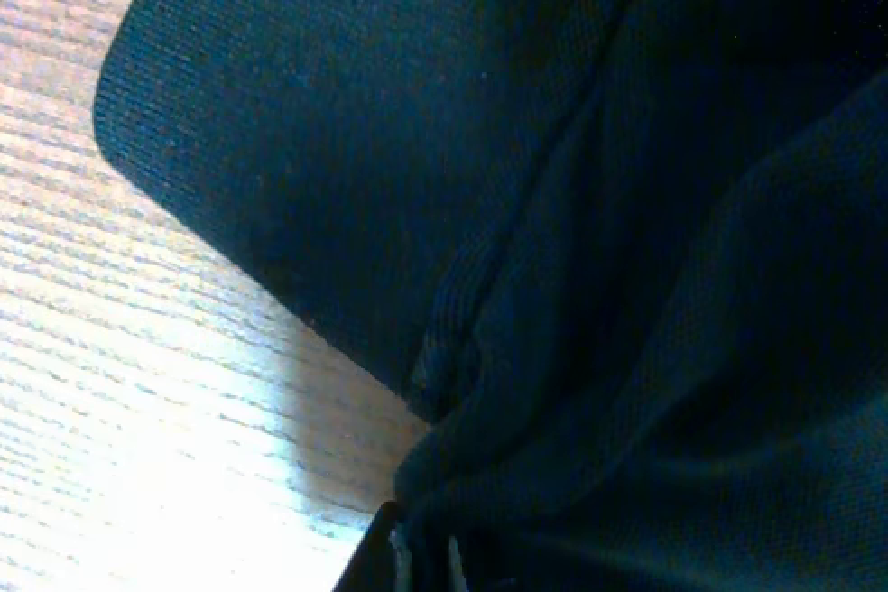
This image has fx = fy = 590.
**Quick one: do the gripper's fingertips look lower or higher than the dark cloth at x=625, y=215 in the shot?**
lower

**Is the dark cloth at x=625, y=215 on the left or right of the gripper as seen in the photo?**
right

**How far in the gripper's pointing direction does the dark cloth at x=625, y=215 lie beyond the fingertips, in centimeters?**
1.9

